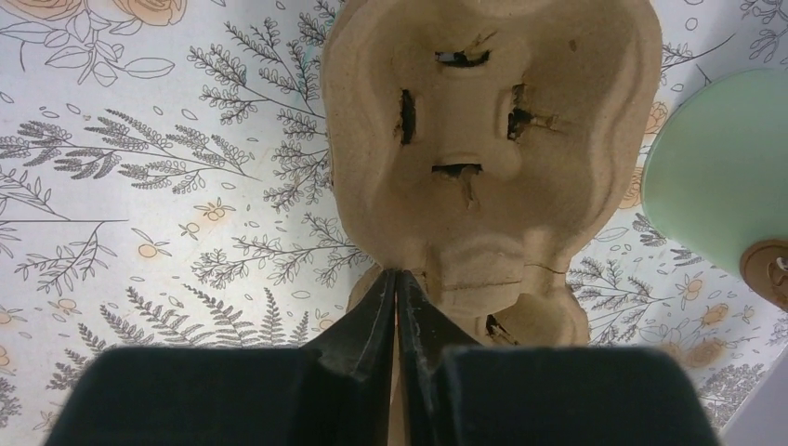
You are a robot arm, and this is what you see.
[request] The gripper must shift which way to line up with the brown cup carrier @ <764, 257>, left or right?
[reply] Right
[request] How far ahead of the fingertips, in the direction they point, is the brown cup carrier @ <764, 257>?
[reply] ~0.7 inches
